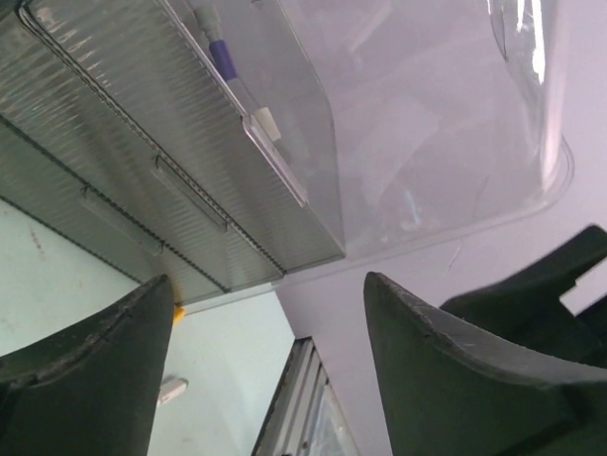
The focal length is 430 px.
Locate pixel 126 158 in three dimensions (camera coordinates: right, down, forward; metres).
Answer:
(-0.094, -0.037, 0.219)

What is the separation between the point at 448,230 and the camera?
0.309m

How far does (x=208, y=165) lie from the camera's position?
0.232 metres

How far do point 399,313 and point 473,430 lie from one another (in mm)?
40

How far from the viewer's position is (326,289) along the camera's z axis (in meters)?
0.637

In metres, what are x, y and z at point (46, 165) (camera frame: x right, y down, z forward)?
(-0.137, -0.033, 0.215)

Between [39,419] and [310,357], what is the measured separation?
59.9 centimetres

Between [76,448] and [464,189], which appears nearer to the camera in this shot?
[76,448]

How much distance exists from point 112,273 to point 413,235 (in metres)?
0.224

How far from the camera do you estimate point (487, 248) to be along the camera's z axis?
579 mm

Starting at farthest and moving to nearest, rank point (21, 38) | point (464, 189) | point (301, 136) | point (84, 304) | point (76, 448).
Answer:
1. point (301, 136)
2. point (464, 189)
3. point (84, 304)
4. point (21, 38)
5. point (76, 448)

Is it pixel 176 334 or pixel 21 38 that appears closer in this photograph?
pixel 21 38

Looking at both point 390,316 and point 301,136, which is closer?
point 390,316

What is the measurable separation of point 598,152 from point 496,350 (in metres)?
0.550

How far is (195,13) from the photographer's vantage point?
0.312 metres

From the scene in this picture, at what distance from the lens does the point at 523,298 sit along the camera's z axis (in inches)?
11.23

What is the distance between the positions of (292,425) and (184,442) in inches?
8.14

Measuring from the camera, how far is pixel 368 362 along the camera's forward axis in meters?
0.660

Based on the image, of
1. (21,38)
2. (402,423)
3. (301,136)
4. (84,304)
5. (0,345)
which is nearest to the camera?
(402,423)

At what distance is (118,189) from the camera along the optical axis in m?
0.238

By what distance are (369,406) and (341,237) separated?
463 millimetres

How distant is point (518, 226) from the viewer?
1.852ft

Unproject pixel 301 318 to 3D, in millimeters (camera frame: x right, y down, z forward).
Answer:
(-4, 140, 657)
